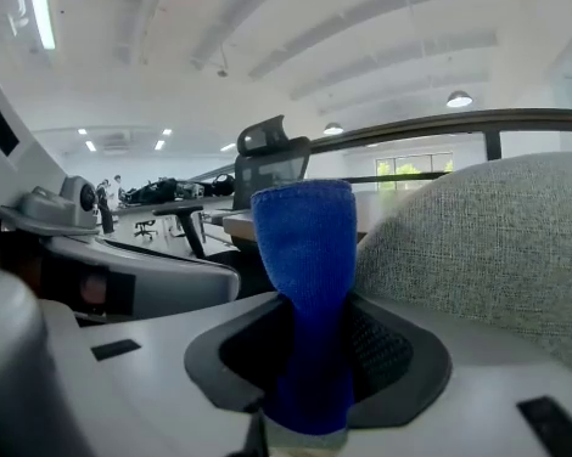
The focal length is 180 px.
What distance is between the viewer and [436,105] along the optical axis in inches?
144.93

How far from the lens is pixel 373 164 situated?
6785 mm

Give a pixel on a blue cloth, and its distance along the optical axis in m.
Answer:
(304, 255), 0.088 m

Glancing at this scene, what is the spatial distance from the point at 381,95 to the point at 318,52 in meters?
2.388

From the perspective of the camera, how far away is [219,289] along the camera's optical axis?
105mm

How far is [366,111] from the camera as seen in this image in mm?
4866

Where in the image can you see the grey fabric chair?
(540, 255)

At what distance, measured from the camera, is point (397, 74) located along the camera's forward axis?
9.820 ft

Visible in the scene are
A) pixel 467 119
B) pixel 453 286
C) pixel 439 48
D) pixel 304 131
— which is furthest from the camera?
pixel 304 131

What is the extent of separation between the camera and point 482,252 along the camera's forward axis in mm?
62

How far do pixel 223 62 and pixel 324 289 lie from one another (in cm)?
446.6

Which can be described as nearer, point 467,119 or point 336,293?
point 336,293

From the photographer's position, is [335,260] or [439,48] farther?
[439,48]

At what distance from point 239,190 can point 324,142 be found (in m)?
0.531

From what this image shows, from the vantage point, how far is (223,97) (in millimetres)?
3992

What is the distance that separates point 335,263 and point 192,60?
177.68 inches

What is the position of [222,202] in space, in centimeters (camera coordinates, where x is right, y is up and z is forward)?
(-39.6, 15.4, 112.2)

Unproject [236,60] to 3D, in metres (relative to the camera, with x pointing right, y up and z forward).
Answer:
(-1.180, 3.414, 2.902)

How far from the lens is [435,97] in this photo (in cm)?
338.3
